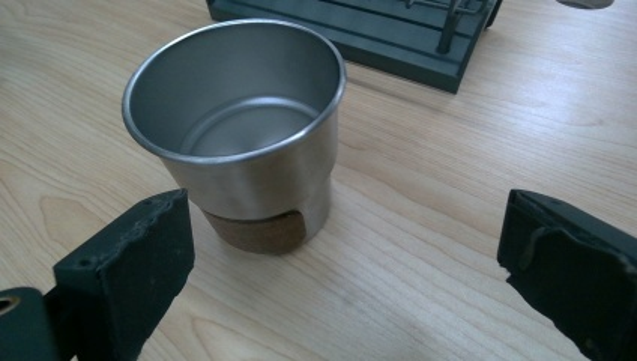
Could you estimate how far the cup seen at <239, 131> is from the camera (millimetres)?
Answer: 163
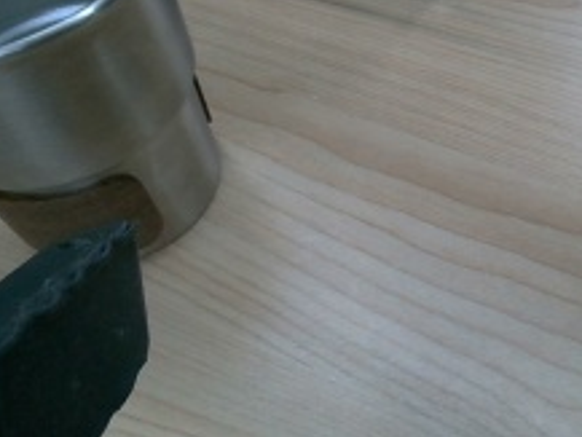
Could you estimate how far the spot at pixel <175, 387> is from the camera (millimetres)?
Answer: 160
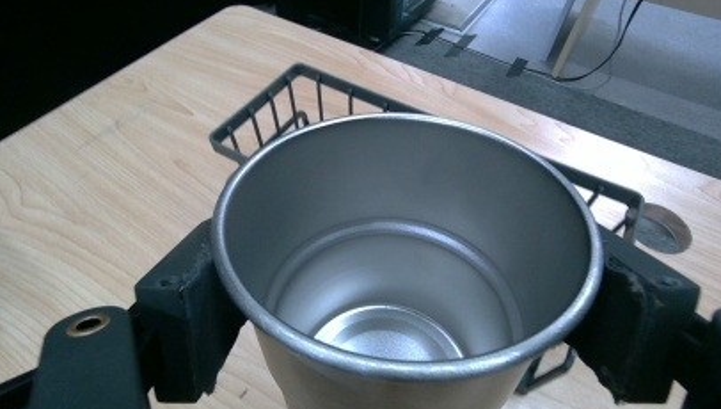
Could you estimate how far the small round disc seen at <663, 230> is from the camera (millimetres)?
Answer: 331
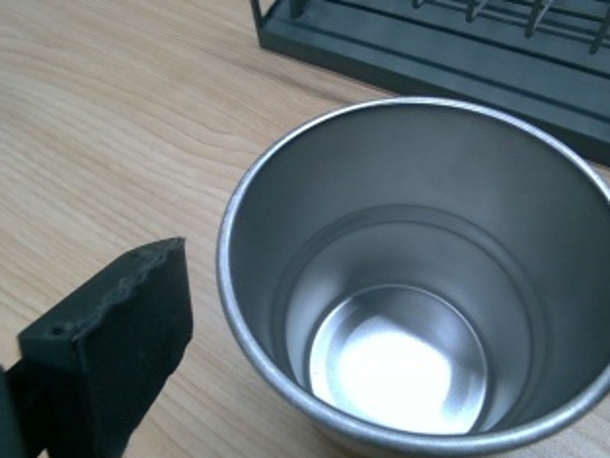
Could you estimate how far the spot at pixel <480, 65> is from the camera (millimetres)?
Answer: 207
